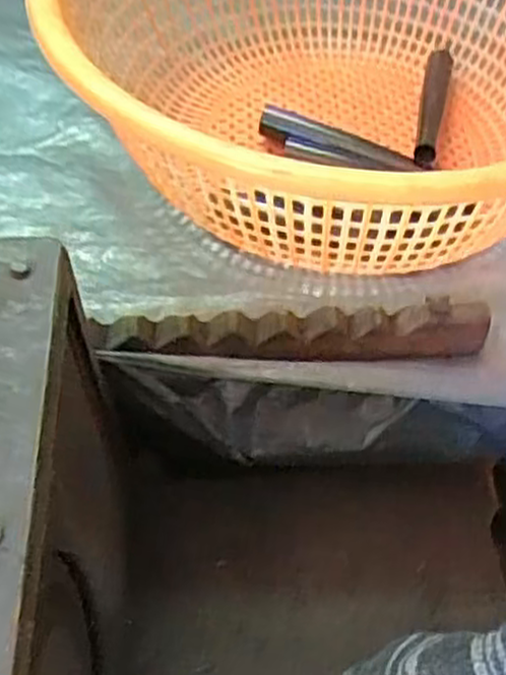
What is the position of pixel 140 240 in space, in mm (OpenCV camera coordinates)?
(-75, -63, 561)

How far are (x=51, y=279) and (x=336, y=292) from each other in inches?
8.08

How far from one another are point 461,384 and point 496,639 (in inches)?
6.73

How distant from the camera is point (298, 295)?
53.4cm

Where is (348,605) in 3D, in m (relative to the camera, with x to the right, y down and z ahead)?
(0.065, 0.184, 0.504)

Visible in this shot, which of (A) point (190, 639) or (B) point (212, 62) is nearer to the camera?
(A) point (190, 639)

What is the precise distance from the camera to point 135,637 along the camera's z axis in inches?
18.53

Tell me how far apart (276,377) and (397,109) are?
30.9 cm

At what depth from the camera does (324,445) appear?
0.489 m

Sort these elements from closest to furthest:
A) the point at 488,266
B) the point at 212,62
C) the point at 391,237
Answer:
the point at 391,237 → the point at 488,266 → the point at 212,62

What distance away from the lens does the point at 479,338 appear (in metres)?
0.486

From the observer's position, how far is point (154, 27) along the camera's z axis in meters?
0.664

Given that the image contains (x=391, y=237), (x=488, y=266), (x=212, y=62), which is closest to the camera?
(x=391, y=237)

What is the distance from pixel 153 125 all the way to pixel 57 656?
0.900ft

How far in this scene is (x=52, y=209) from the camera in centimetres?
57.8

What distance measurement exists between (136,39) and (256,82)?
0.098 meters

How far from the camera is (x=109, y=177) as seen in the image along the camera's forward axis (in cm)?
59.7

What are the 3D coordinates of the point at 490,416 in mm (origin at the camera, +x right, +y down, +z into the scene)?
(149, 49, 471)

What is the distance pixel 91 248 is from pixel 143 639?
0.867 feet

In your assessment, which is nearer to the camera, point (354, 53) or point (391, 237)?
point (391, 237)

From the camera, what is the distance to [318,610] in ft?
1.644

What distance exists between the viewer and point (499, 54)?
2.177ft
